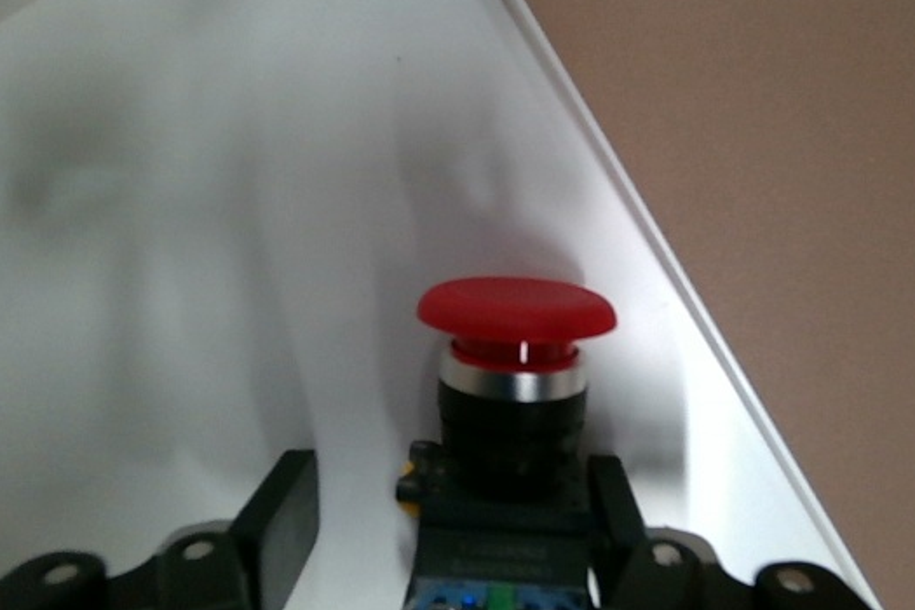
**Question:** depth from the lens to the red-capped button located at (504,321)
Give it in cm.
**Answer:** 12.8 centimeters

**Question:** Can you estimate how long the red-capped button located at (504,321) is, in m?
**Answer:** 0.038 meters

